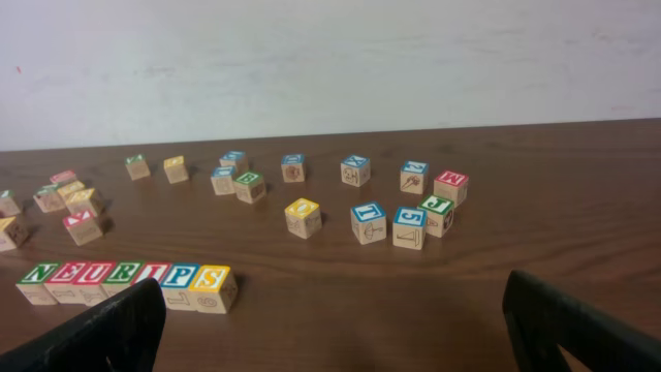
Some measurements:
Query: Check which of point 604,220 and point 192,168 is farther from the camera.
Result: point 192,168
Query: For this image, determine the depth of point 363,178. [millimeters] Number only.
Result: 460
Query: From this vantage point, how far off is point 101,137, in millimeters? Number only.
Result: 694
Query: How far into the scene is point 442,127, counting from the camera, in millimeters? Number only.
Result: 604
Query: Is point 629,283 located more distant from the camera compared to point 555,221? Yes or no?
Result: no
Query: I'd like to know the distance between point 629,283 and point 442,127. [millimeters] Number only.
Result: 374
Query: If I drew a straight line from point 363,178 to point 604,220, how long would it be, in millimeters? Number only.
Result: 274
